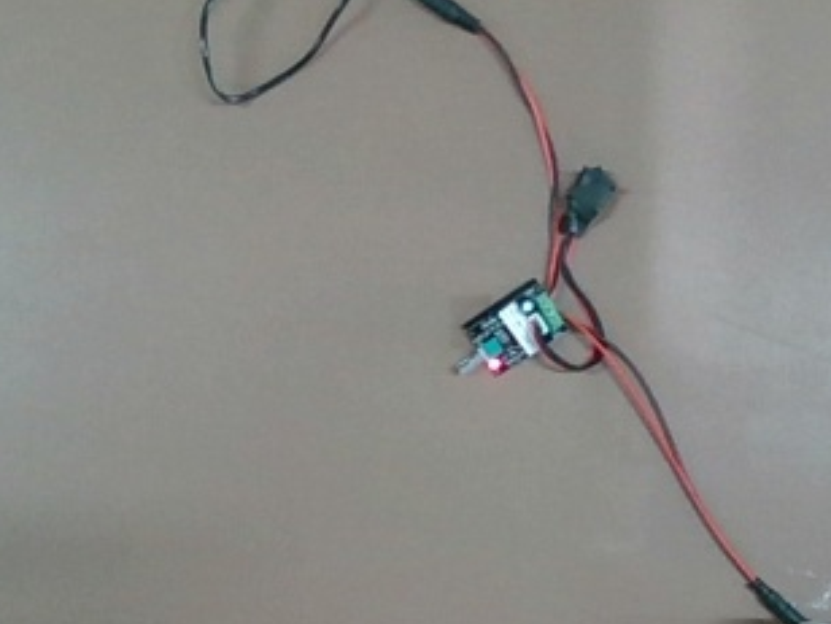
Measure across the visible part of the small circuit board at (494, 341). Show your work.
Real span ≈ 6.6 cm
Endpoints: (457, 366), (554, 303)
Apparent span = √((554 - 457)² + (366 - 303)²) = 116 px
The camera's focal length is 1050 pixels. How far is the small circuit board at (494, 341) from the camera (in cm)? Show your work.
Distance from the camera = focal length · real span / apparent span = 1050 · 6.6 / 116 = 59.7 cm
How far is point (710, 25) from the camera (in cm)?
59.4
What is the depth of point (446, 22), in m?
0.588
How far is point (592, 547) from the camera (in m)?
0.603
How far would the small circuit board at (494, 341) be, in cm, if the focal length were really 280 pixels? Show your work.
Distance from the camera = focal length · real span / apparent span = 280 · 6.6 / 116 = 15.9 cm
